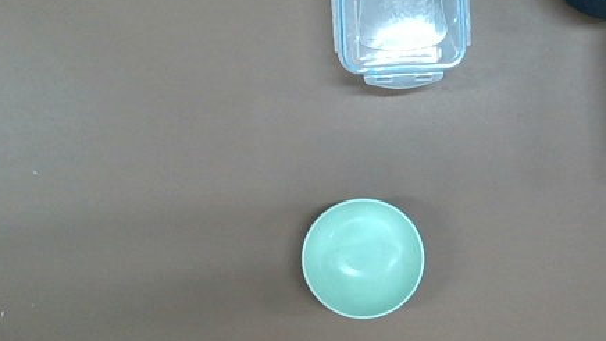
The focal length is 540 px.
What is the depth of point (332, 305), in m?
0.618
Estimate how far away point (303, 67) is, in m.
0.618
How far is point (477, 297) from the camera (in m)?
0.644
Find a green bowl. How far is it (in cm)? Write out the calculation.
Position in the image: (363, 249)
Edges: (302, 258), (424, 258)
Size in pixels = 424 - 302 = 122 px
True size ≈ 14.0 cm
Depth = focal length × true size / size in pixels = 540 × 14.0 / 122 = 62.0 cm
